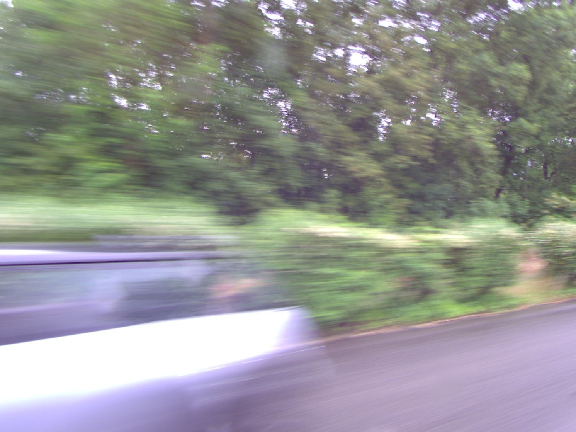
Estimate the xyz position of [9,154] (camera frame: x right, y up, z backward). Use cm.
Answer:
(-660, 139, -933)

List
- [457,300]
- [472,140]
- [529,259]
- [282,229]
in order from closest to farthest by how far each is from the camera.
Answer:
[282,229], [457,300], [472,140], [529,259]

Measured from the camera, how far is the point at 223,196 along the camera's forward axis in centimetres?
1184

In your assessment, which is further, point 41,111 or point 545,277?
point 41,111

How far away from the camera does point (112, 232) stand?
4.17 metres

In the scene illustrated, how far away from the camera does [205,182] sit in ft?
37.0

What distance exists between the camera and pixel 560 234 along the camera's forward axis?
28.1ft

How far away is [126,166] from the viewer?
10.6 m

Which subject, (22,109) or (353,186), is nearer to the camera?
(22,109)

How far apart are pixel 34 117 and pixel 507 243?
37.8ft

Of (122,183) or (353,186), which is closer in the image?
(122,183)

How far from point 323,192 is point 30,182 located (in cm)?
1058

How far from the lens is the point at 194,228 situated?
457 centimetres

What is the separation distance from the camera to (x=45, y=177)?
973cm

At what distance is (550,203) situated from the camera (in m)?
21.7

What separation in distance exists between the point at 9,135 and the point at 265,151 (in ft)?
22.6

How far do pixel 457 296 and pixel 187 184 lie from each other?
25.5ft

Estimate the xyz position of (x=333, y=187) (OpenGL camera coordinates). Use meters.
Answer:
(1.96, 1.17, -16.18)

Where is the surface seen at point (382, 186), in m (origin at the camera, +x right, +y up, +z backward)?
(3.77, 1.11, -15.00)

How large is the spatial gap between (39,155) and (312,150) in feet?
28.9

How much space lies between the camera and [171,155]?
11.0m

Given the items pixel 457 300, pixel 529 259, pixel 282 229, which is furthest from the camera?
pixel 529 259

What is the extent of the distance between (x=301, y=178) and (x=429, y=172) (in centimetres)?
716
